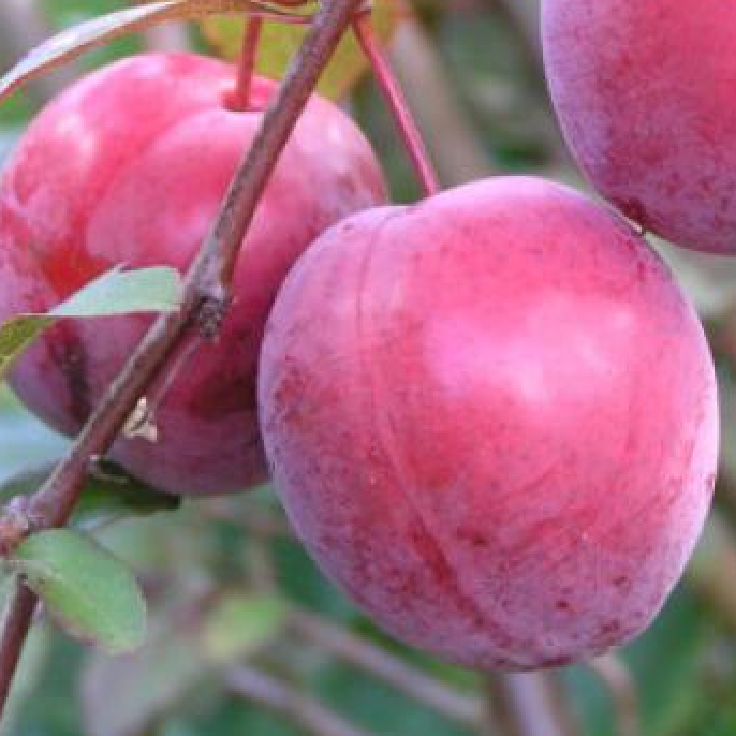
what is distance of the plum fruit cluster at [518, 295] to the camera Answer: 0.225 m
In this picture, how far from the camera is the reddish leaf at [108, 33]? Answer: 0.218 m
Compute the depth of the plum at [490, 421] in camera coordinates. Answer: 0.224 m
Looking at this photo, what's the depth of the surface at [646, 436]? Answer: 0.229 m
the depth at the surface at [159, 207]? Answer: 0.242 m
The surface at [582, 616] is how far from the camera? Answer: 0.233 m
